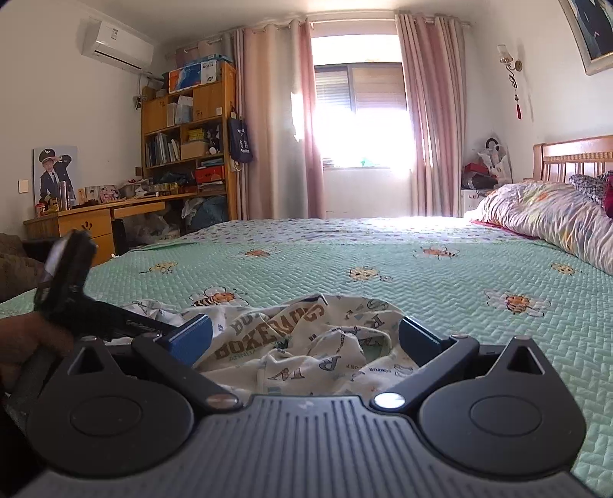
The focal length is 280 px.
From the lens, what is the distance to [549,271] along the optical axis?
1.765 feet

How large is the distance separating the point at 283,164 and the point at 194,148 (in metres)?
0.837

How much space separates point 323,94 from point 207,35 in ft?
5.136

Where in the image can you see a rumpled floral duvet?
[556,218]

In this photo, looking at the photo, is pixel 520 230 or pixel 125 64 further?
pixel 125 64

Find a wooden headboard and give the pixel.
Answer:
(575, 157)

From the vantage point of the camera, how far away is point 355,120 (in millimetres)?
3040

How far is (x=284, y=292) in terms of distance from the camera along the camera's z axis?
581 mm

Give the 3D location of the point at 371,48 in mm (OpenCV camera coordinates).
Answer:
(707, -2204, 2529)

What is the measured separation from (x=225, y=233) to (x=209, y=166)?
1.203 meters

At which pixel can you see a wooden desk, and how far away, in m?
[96,218], 1.374 m

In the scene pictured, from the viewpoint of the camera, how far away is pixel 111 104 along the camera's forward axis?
1.877 meters

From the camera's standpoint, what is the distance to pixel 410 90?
2.245 meters

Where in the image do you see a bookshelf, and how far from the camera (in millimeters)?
(188,134), 2403 millimeters

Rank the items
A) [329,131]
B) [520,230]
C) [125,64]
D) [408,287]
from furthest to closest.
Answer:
[329,131] > [125,64] > [520,230] > [408,287]

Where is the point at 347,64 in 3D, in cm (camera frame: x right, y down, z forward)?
(49.0, -225.7, 295.2)

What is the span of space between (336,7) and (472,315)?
9.792 ft

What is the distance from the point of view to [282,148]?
2.489 meters

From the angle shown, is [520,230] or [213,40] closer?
[520,230]

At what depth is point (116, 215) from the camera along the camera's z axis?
60.84 inches

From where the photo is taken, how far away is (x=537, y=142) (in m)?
1.510
